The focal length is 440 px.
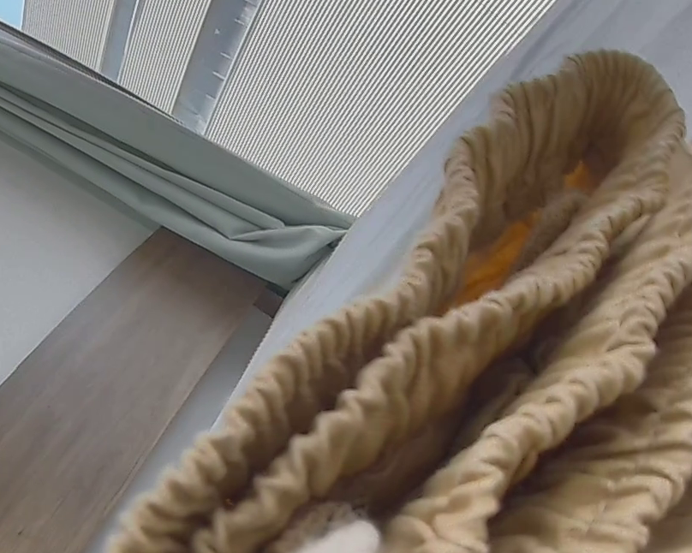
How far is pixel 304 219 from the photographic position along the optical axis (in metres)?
1.230

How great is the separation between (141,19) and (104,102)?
0.851 feet

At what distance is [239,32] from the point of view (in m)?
1.090

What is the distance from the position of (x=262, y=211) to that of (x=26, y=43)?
1.036 metres

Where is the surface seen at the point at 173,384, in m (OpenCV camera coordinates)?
(-0.432, 0.263, 1.036)

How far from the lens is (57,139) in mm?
1202

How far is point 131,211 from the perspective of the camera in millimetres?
1318

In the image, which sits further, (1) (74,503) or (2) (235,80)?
(2) (235,80)

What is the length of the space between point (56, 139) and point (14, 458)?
3.184 feet

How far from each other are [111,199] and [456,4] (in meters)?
1.090

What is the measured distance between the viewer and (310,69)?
3.605 ft

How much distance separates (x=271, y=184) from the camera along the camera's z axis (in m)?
1.201

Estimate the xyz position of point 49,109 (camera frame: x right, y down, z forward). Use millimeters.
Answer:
(-869, -557, 1172)

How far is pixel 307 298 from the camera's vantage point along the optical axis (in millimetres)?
971

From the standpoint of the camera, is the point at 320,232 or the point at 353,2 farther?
the point at 320,232

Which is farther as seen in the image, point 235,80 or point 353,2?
point 235,80

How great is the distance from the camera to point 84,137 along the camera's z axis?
3.873 ft

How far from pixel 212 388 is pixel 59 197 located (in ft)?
2.671

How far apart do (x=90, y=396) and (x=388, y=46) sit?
3.527ft

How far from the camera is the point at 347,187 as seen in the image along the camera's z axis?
48.69 inches

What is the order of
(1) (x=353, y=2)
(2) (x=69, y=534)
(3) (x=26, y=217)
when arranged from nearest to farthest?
(2) (x=69, y=534) → (1) (x=353, y=2) → (3) (x=26, y=217)

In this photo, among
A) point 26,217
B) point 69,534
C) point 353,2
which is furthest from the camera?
point 26,217

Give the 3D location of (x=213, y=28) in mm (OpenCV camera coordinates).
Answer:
(-319, -664, 1100)
